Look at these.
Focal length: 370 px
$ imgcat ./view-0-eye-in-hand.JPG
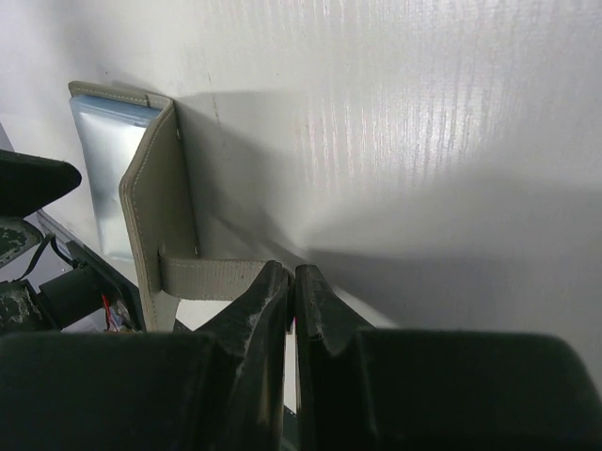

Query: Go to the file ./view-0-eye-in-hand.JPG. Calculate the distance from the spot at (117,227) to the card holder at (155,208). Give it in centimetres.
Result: 8 centimeters
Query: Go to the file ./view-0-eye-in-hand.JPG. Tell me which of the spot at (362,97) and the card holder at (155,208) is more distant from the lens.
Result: the card holder at (155,208)
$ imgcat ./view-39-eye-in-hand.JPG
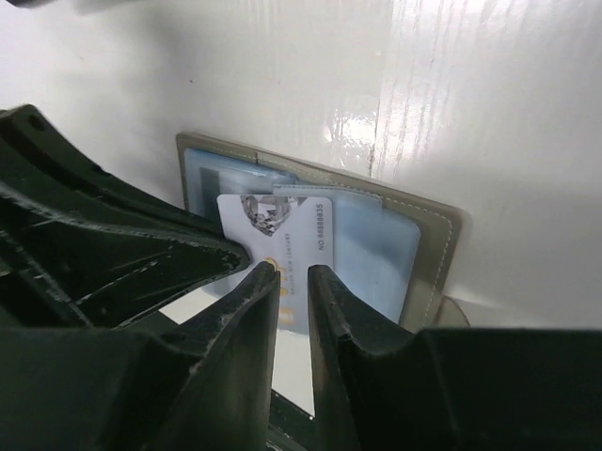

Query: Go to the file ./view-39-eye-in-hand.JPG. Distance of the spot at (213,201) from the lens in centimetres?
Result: 20 centimeters
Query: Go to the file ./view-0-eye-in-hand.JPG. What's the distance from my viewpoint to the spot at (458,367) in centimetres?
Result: 3 centimeters
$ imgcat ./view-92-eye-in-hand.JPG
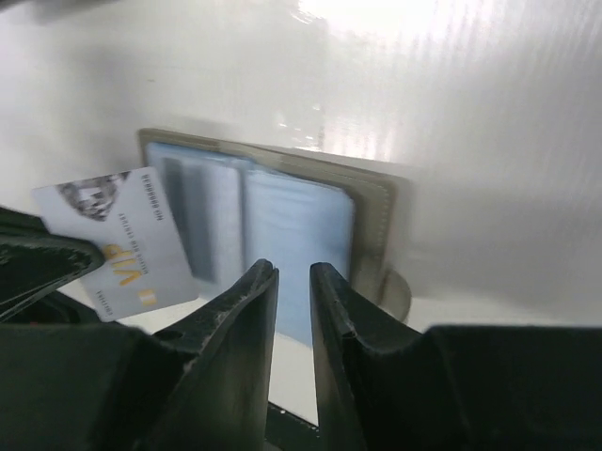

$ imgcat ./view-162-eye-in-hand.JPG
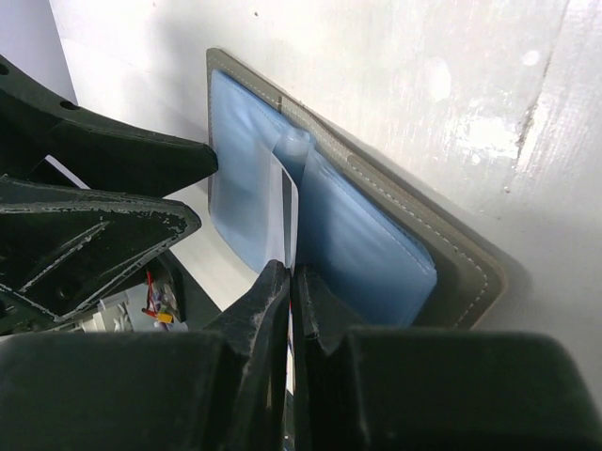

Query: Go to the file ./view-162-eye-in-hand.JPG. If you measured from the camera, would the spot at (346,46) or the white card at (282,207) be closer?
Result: the spot at (346,46)
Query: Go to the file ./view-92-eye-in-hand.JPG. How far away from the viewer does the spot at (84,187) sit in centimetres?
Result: 16 centimeters
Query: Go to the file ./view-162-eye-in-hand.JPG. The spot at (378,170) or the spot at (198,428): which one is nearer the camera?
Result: the spot at (198,428)
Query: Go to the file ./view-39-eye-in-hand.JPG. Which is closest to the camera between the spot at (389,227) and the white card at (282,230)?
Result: the spot at (389,227)
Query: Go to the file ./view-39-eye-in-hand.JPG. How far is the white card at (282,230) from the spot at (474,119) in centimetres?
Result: 9 centimeters
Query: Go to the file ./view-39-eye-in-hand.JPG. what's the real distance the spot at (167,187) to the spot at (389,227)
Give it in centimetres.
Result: 16 centimeters
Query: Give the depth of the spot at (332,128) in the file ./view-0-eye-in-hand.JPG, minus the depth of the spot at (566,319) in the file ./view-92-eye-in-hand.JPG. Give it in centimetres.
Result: -3 centimeters
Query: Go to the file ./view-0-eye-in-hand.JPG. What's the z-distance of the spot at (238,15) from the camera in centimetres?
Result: 13 centimeters
